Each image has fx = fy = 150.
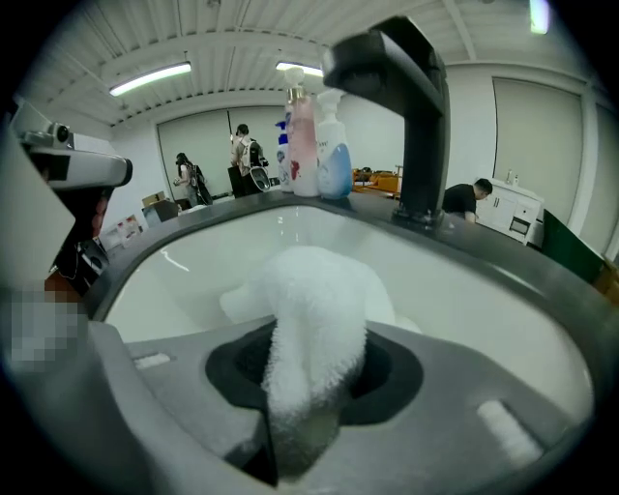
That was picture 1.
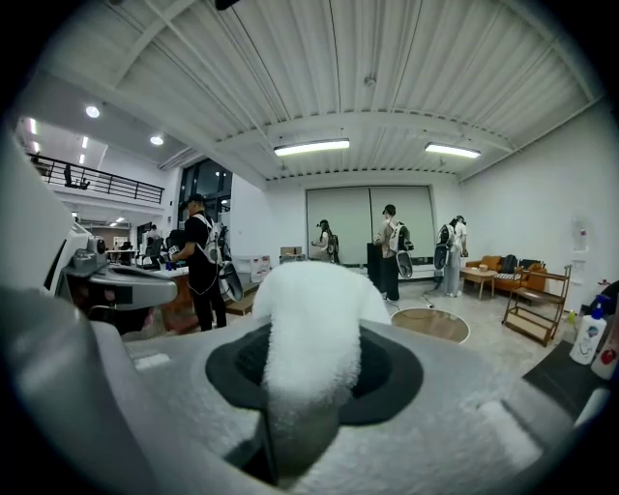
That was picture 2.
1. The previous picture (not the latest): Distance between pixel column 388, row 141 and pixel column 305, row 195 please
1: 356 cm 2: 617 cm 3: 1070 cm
1
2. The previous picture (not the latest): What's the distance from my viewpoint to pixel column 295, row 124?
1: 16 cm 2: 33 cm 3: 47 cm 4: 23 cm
4
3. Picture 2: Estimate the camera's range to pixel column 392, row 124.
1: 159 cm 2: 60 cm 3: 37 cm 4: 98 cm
1
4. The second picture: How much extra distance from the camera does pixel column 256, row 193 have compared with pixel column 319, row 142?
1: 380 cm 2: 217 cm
2
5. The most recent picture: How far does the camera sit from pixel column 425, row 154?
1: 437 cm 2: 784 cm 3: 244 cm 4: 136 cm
3
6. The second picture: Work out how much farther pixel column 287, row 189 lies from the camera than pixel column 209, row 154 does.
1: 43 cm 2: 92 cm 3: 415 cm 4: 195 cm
4
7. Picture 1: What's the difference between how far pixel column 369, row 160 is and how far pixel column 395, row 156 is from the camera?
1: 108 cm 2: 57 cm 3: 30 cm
2
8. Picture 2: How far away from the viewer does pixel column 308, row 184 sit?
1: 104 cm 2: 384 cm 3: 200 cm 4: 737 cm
2
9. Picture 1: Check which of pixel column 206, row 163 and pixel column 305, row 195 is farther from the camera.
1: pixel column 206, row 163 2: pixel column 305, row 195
1
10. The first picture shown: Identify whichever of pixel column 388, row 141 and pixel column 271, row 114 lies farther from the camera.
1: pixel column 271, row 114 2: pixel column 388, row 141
1
